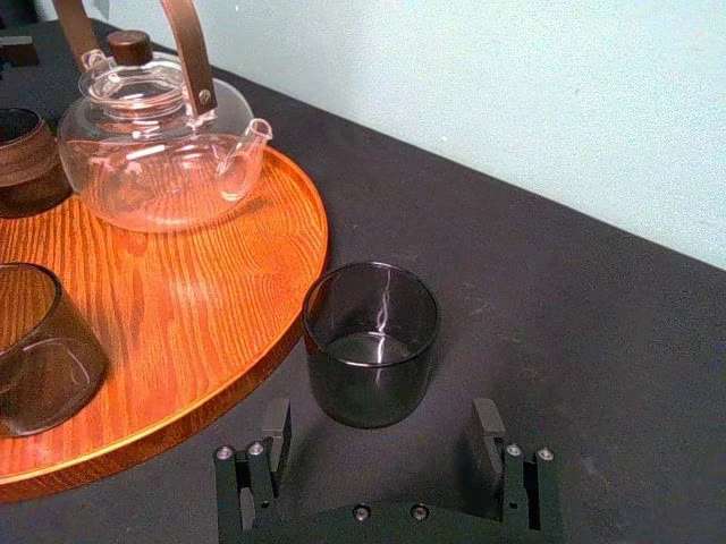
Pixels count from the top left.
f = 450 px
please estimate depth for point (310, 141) About 17.7 inches.
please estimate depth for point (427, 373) About 8.8 inches.
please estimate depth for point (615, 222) About 14.4 inches.
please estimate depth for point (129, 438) About 8.0 inches.
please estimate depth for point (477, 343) About 10.6 inches.
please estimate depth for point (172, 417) About 8.3 inches.
